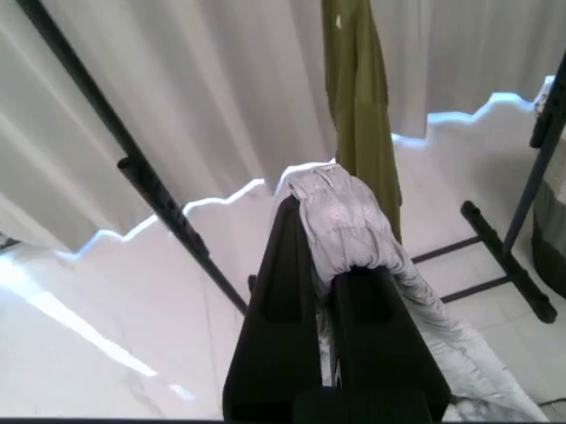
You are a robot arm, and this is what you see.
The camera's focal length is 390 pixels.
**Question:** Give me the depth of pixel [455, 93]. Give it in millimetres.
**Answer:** 1361 mm

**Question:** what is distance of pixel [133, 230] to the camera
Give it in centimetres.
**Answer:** 147.1 cm

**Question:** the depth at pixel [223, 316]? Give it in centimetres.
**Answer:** 118.5 cm

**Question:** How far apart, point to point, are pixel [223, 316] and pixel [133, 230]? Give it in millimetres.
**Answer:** 547 mm

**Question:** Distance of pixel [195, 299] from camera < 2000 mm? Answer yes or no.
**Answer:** Yes

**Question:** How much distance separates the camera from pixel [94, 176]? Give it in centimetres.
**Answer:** 126.5 cm

